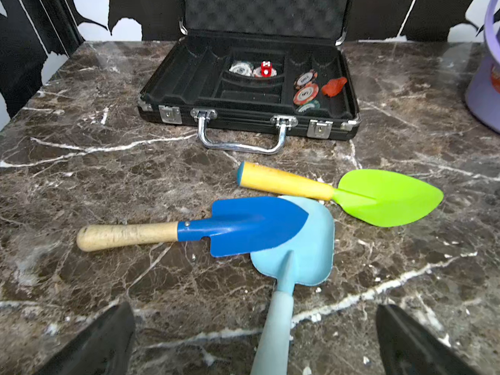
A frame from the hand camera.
If the green shovel at (385, 198) must leave the photo by the nearest side, which way does it travel, left or right? Format: JSON
Answer: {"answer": "right"}
Using column numbers that increase to the right, is the column of the light-blue shovel at (296, 241) the bigger number compared with the green shovel at (385, 198)? Format: JSON
Answer: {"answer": "no"}
